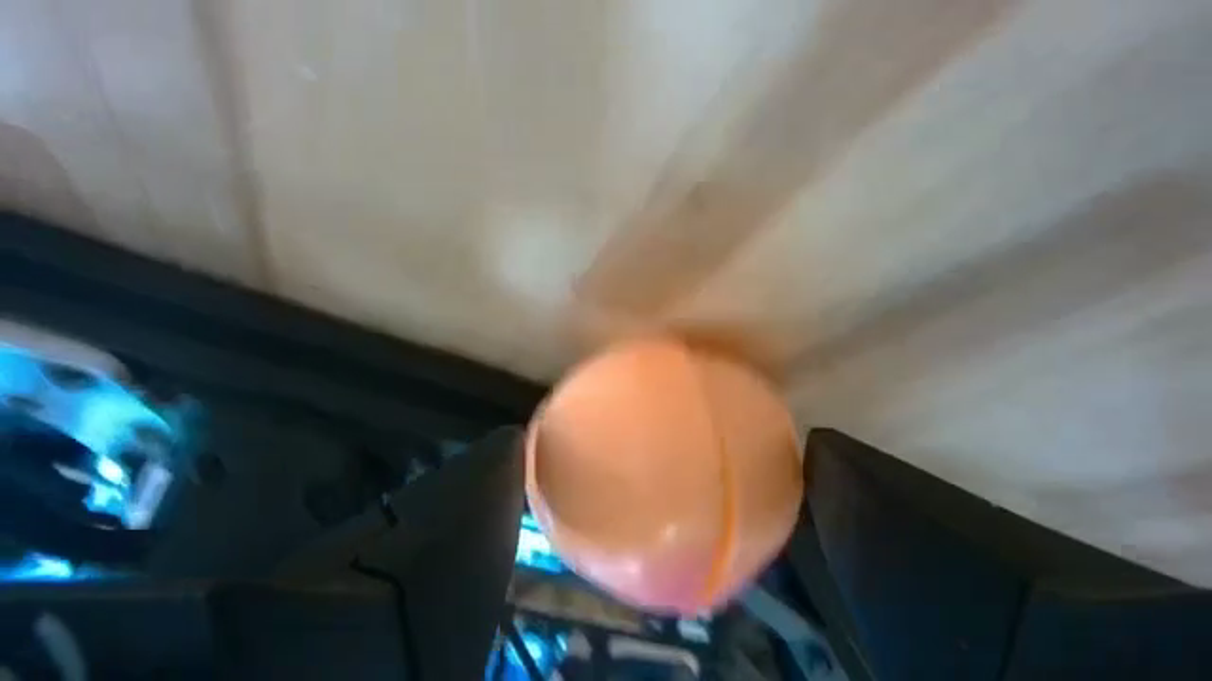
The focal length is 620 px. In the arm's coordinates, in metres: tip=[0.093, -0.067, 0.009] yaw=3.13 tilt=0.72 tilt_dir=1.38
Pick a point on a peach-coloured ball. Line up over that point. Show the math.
Peach-coloured ball: at (663, 473)
Going straight down, the gripper lands at: (667, 453)
Error right in the picture: about 0.000 m
Error up in the picture: about 0.002 m
Picture right, in the arm's axes = (cos(yaw), sin(yaw)) = (cos(3.13), sin(3.13)) = (-1.000, 0.012)
Picture up, in the arm's axes = (-sin(yaw), cos(yaw)) = (-0.012, -1.000)
Move = error right * picture right + error up * picture up = 0.000 * (-1.000, 0.012) + 0.002 * (-0.012, -1.000) = (0.000, -0.002) m
Target = tip + move = (0.093, -0.067) + (0.000, -0.002) = (0.093, -0.069) m
Length of the move = sqrt(0.000^2 + (-0.002)^2) = 0.002 m
Already lined up (within 0.02 m)? 0.002 < 0.02, so yes
